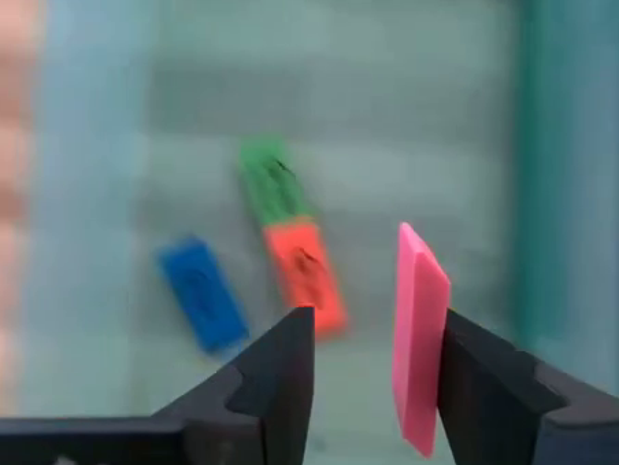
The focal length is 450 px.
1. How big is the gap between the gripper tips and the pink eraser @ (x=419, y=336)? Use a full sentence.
The distance from the fingertips to the pink eraser @ (x=419, y=336) is 0.7 inches.
